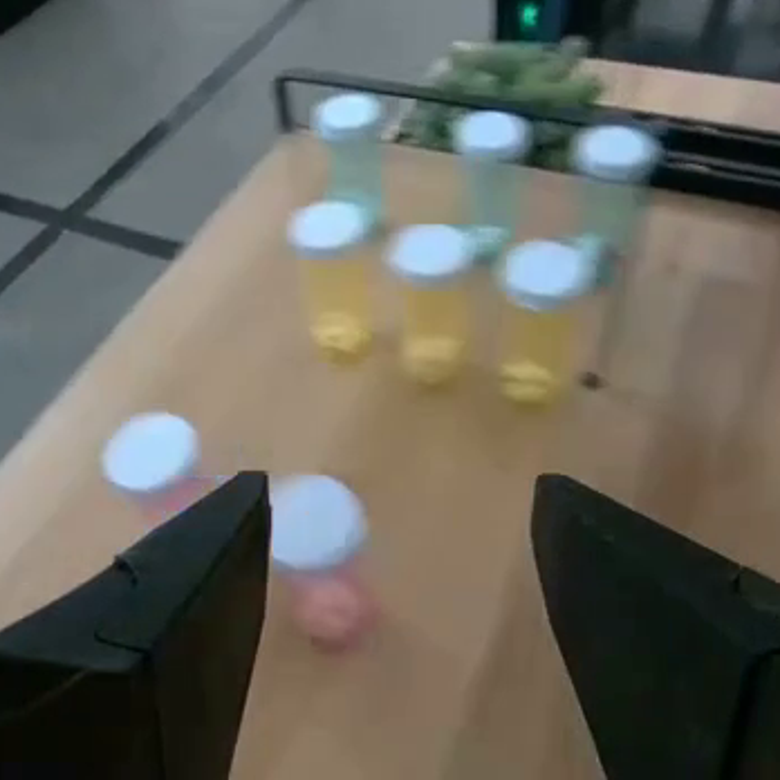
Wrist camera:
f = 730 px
**Question:** In the left-right direction, how far is the pink bottle located at column 317, row 512 from the fingers? Answer in cm.
**Answer:** Left 1.9 cm.

**Question:** how far is the pink bottle located at column 317, row 512 in front of gripper along the direction its pointing
Answer in cm.
**Answer:** 6.7 cm.

**Question:** How far up or down in the gripper frame must the TCP shift to be aligned with the pink bottle located at column 317, row 512? Answer in cm.
**Answer:** Down 4.0 cm.

